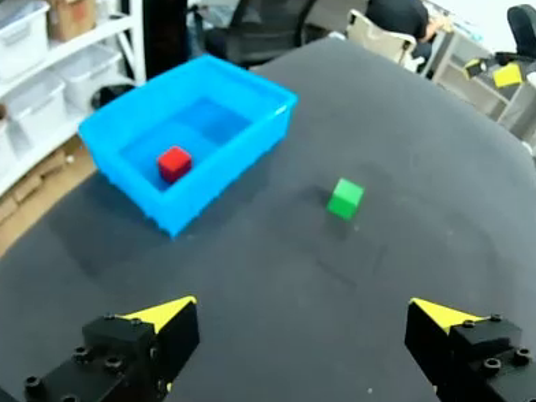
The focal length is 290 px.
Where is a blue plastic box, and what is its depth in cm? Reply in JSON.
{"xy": [212, 108], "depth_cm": 41.2}
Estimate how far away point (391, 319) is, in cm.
27.3
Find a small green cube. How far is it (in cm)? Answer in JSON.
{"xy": [346, 197], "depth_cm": 32.7}
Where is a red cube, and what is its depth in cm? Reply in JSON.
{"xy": [175, 162], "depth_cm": 29.7}
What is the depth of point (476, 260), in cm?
35.1
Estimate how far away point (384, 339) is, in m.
0.257
